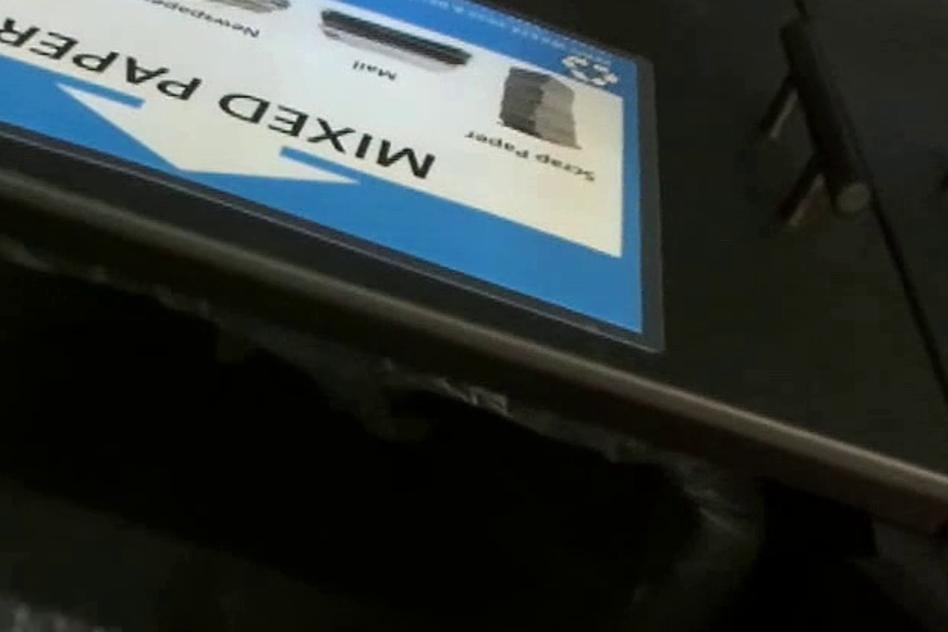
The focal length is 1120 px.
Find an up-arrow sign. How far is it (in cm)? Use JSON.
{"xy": [212, 145], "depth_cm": 33.5}
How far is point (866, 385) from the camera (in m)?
0.330
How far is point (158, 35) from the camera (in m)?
0.381
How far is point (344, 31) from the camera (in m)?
0.421
